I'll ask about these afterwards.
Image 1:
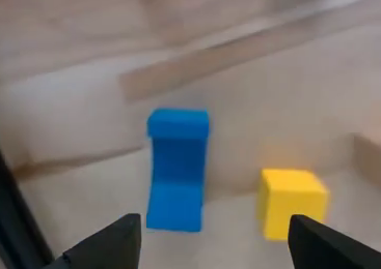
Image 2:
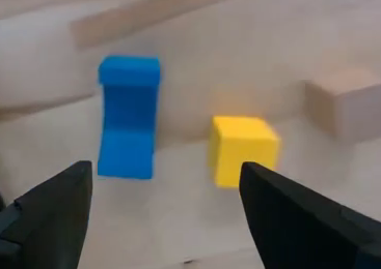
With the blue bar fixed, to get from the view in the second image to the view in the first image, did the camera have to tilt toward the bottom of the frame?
no

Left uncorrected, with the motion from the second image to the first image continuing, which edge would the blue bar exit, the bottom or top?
bottom

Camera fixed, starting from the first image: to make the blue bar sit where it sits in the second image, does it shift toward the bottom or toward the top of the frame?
toward the top

